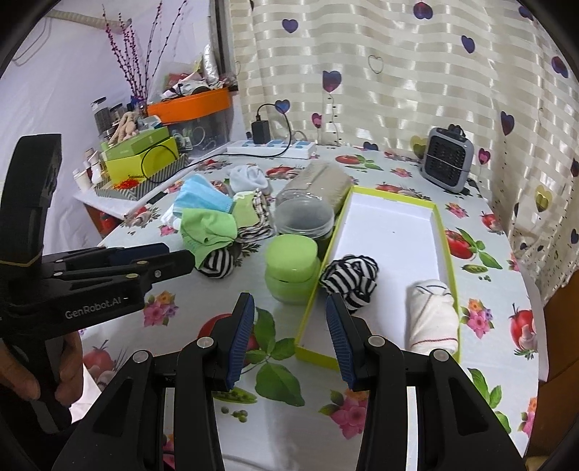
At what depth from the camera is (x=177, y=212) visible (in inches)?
11.11

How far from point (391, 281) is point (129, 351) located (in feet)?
1.059

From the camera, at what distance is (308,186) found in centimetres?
29.4

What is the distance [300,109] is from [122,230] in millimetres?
576

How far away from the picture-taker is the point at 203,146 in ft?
2.164

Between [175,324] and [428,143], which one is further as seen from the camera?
[428,143]

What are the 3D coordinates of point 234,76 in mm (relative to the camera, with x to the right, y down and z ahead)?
(-177, -545, 567)

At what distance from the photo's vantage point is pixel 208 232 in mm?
292

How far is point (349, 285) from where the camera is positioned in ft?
0.670

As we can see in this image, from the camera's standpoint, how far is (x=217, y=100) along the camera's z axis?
57.7cm

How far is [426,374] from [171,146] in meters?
0.737

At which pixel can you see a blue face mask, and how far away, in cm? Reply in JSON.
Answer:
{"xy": [203, 199], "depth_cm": 30.3}

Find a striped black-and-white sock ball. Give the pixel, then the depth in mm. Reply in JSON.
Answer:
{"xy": [350, 281], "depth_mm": 209}

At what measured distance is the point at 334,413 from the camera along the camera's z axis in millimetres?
145

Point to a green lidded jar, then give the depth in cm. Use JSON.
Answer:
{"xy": [291, 266], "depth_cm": 19.9}

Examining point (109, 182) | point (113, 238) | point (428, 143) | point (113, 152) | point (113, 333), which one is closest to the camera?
point (113, 333)

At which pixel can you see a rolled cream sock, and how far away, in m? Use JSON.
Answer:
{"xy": [432, 319], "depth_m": 0.156}

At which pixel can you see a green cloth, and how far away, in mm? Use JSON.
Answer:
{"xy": [208, 226], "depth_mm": 296}

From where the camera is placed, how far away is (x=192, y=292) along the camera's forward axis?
25.3cm

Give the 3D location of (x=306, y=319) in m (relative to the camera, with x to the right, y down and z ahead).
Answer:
(0.016, 0.067, 0.188)

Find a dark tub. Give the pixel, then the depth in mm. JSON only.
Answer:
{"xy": [303, 219], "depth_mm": 248}

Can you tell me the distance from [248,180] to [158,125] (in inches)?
19.81

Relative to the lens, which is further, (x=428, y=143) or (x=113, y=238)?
(x=428, y=143)
